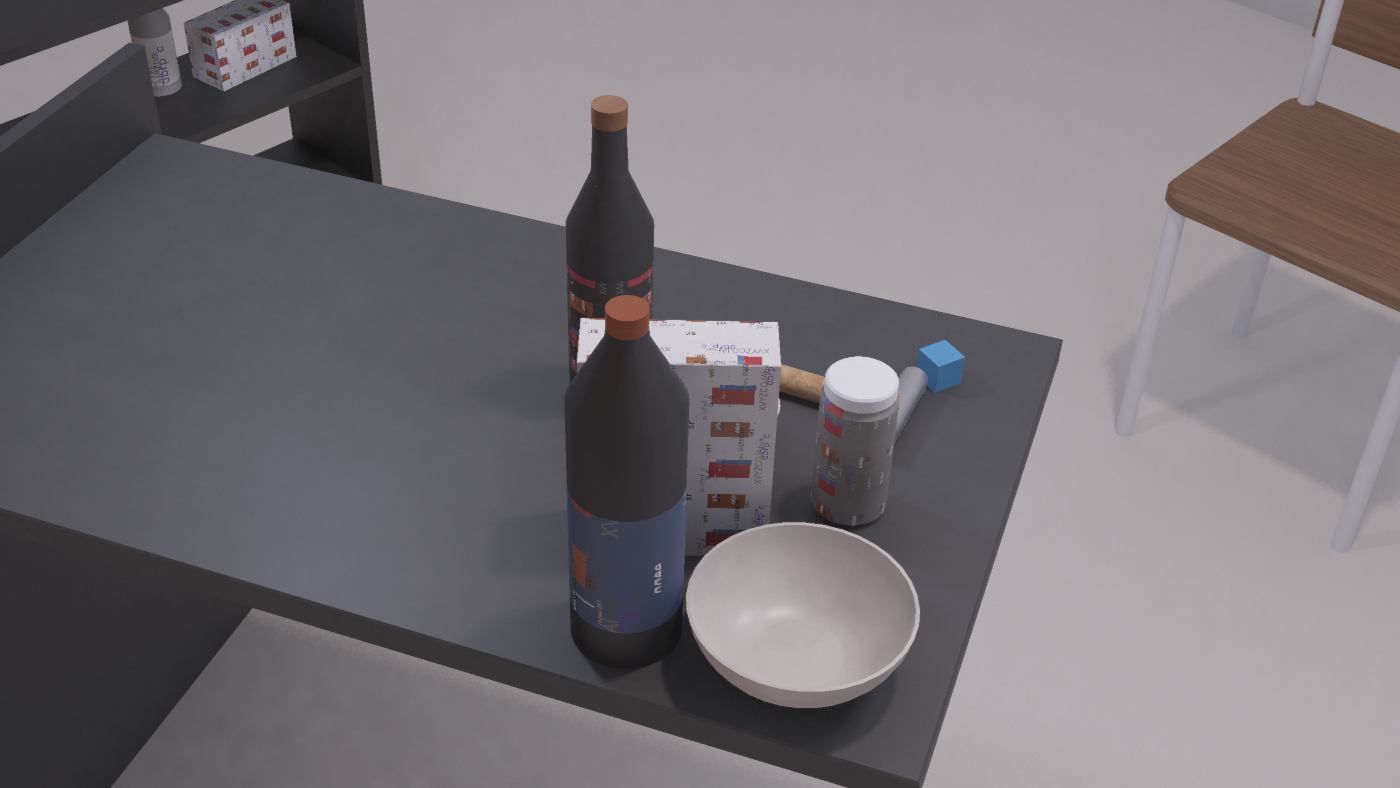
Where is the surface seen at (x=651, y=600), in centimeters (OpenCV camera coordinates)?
(-3.6, 15.4, 126.3)

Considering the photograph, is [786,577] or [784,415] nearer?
[786,577]

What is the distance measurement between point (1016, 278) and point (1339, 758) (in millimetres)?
1129

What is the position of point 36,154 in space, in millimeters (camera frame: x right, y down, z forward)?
(-674, -243, 1721)

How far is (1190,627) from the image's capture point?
95.31 inches

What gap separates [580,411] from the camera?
116.8 cm

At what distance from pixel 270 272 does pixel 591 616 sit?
24.42 inches

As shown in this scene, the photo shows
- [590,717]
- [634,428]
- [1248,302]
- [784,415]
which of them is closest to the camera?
[634,428]

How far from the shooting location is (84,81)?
178.5 cm

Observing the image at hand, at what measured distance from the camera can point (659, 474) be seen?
118.8 centimetres

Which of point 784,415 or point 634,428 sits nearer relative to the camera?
point 634,428

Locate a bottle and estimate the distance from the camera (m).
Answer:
(626, 494), 1.190 m

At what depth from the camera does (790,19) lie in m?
3.88

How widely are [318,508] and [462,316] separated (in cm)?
29.3

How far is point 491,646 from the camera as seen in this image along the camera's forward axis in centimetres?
131.8

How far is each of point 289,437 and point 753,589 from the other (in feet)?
1.48

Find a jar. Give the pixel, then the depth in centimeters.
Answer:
(855, 440), 137.0 centimeters

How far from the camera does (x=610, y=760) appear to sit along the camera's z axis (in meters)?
2.21

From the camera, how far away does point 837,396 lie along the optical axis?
1.36 meters
